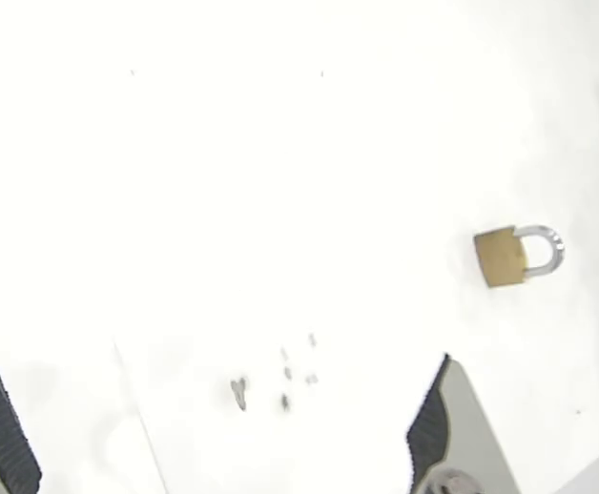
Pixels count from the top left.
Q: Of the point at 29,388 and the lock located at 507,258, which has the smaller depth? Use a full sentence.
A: Of the point at 29,388 and the lock located at 507,258, the one in front from the camera's view is the point at 29,388.
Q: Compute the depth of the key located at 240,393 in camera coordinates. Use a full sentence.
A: The camera sees the key located at 240,393 at a depth of 11.0 in.
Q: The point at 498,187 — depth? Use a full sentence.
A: In this image, the depth of the point at 498,187 is roughly 16.5 in.
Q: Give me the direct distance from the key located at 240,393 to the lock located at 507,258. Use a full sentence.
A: The 3D distance between the key located at 240,393 and the lock located at 507,258 comes to 9.0 in.
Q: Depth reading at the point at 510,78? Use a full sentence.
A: From where the picture was taken, the point at 510,78 is about 17.6 in away.
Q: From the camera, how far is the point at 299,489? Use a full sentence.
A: The z-distance from the camera to the point at 299,489 is 11.3 in.
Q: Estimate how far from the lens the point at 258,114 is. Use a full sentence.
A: The range from the camera to the point at 258,114 is 12.7 in.
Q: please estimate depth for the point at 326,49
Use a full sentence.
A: Relative to the camera, the point at 326,49 sits at a depth of 14.2 in.
